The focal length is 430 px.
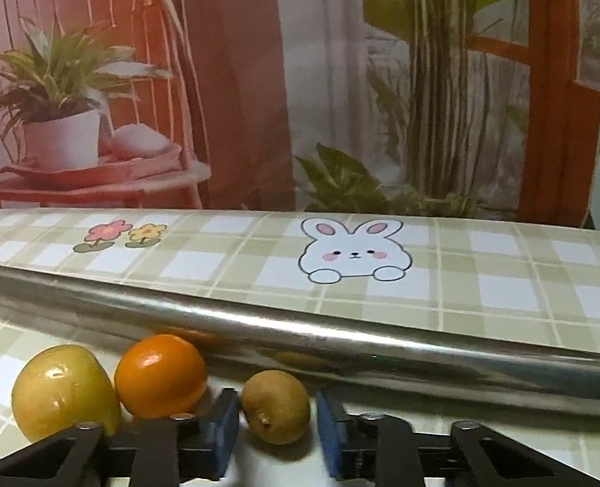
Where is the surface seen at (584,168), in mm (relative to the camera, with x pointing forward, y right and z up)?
(435, 344, 102)

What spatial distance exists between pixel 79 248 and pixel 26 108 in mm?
366

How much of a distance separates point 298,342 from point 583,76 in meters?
0.456

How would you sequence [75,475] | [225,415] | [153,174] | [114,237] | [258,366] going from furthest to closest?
[153,174], [114,237], [258,366], [225,415], [75,475]

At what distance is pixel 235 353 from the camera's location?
6.95 inches

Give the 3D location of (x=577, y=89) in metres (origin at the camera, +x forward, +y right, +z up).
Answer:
(0.396, 0.314, 0.185)

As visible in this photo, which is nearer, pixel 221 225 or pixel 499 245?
pixel 499 245

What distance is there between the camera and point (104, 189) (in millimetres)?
569

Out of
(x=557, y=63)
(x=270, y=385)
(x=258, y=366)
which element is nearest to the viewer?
(x=270, y=385)

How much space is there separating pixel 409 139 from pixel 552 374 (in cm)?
37.6

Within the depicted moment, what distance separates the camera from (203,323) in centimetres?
18.0

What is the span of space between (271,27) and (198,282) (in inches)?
12.68

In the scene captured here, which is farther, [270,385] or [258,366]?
[258,366]

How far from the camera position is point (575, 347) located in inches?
7.13

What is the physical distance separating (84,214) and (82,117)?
0.224 meters

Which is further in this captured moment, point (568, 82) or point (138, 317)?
point (568, 82)

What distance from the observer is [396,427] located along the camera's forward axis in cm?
9.3

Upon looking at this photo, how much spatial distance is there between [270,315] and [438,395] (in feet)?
0.251

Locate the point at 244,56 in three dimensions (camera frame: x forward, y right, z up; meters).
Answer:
(0.458, -0.060, 0.216)

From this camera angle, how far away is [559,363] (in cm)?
14.3

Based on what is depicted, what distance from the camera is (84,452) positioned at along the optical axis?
69 mm

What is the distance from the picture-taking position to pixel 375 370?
0.526ft

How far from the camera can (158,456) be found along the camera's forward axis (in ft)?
0.241
